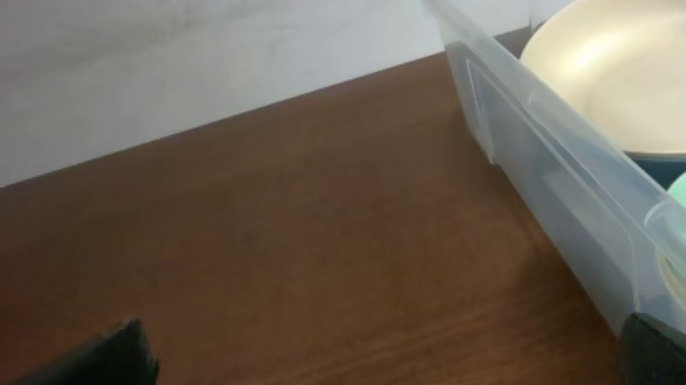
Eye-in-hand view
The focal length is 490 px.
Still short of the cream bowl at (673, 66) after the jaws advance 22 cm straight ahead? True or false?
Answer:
True
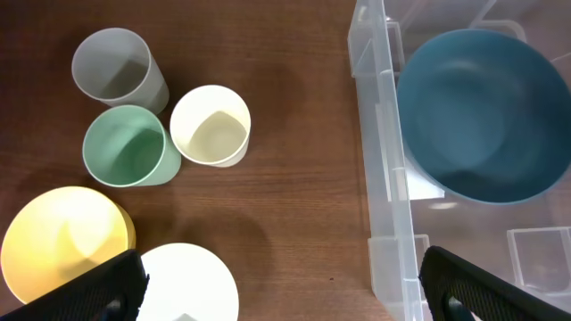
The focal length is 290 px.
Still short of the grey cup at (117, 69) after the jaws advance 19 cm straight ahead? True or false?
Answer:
True
